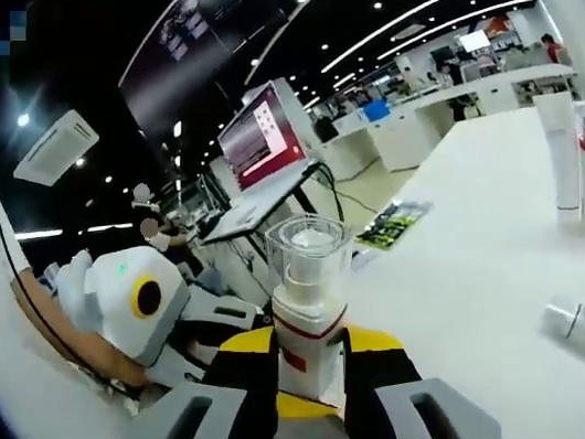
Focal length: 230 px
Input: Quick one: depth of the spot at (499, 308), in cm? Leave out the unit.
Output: 17
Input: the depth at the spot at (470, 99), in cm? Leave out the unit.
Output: 247
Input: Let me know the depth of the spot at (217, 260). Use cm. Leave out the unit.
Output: 184
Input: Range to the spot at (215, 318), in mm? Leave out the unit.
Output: 158
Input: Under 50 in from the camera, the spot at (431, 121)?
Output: nope
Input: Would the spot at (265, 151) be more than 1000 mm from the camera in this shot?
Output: nope
